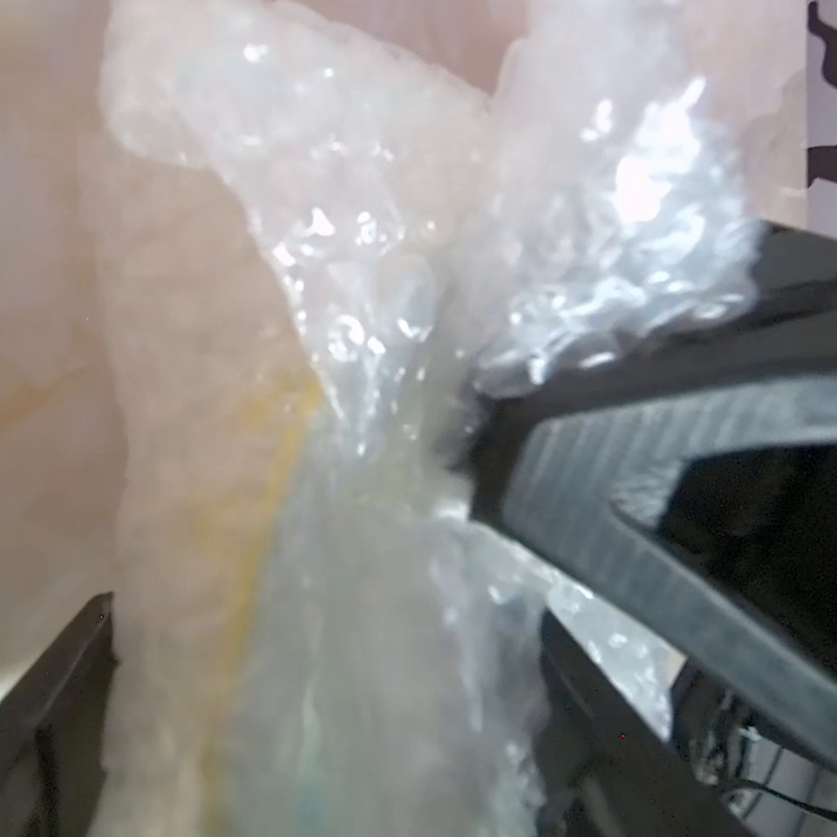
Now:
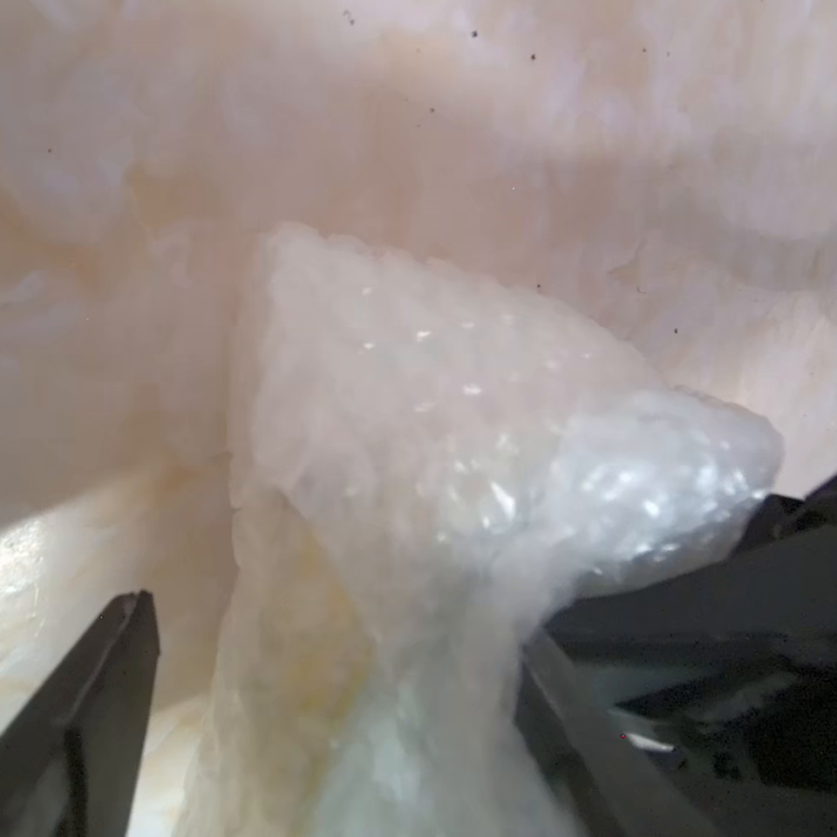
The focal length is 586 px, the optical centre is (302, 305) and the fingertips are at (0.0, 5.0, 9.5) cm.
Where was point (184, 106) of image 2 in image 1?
out of view
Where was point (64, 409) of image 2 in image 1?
out of view
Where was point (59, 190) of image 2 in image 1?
out of view
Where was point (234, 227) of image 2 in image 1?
[51, 83]
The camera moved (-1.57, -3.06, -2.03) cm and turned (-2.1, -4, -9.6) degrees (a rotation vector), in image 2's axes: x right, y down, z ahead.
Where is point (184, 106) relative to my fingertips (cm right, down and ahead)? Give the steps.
In image 1: out of view, so can't triangulate
Depth by eye: about 11.4 cm
Right of the camera: about -2.3 cm
Down from the camera: about -3.6 cm
Offset = (right, down, depth) - fingertips = (-2.3, -3.6, 11.4) - (0.0, 5.0, 9.5) = (-2.3, -8.6, 1.9) cm
Between the fingers? no
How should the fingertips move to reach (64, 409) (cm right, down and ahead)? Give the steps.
In image 1: out of view, so can't triangulate
Depth by eye: about 11.0 cm
Right of the camera: about -4.5 cm
Down from the camera: about 1.8 cm
Offset = (right, down, depth) - fingertips = (-4.5, 1.8, 11.0) - (0.0, 5.0, 9.5) = (-4.5, -3.2, 1.5) cm
Between the fingers? no
